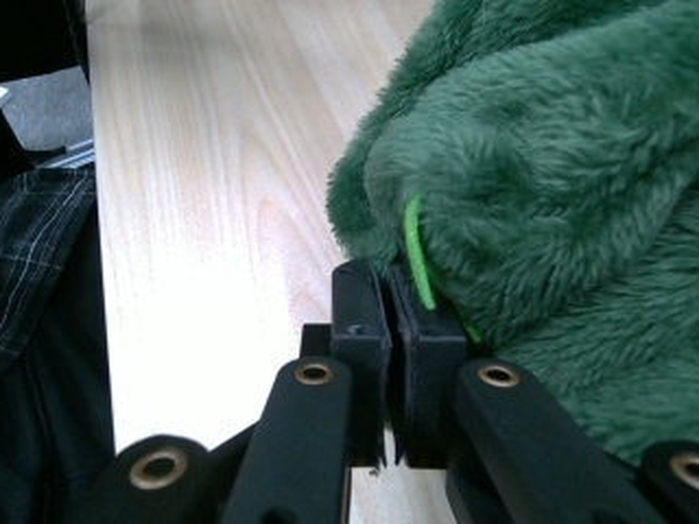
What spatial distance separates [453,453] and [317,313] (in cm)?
8.9

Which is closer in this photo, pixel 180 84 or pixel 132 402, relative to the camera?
pixel 132 402

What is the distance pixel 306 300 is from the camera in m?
0.16

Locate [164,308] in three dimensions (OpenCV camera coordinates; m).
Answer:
(-0.067, 0.017, 0.169)

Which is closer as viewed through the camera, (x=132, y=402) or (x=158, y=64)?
(x=132, y=402)

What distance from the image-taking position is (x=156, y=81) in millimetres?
237

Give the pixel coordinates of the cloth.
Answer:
(612, 164)

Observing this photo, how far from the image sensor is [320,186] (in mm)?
183

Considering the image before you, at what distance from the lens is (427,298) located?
84 millimetres

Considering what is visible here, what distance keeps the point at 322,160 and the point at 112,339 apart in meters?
0.10

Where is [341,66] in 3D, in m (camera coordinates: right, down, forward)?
(-0.004, -0.089, 0.215)

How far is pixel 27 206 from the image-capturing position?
0.28 meters

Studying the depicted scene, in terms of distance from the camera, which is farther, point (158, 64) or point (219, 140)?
point (158, 64)

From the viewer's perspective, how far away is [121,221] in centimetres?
19.4

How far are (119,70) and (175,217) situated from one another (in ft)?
0.38

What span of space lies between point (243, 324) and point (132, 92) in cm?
15.2

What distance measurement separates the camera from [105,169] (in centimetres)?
21.2

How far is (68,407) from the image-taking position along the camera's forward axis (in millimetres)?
237
